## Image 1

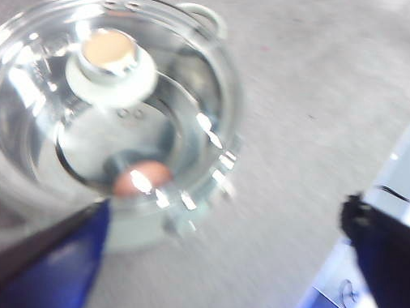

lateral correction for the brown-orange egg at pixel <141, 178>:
8.5 cm to the left.
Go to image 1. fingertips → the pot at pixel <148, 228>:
22.3 cm.
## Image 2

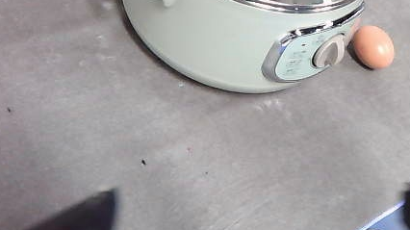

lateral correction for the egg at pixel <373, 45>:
13.3 cm to the right.
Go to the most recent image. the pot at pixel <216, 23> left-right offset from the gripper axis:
3.8 cm to the left.
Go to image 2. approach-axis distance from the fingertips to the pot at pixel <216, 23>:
25.5 cm.
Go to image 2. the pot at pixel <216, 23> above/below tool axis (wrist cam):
1.2 cm up.
